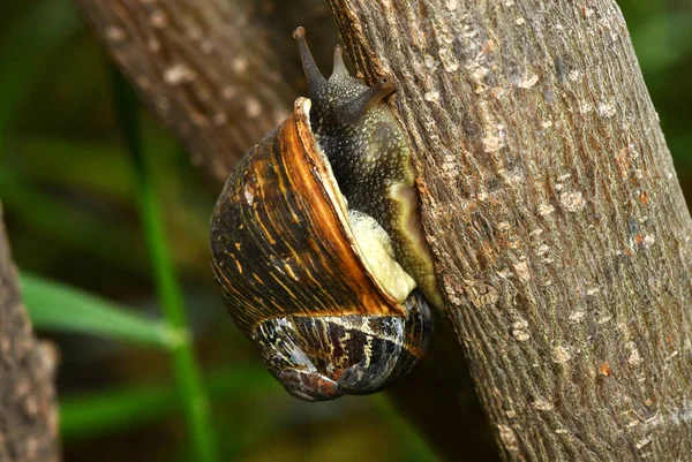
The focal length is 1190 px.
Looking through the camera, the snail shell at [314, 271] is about 12 cm away.
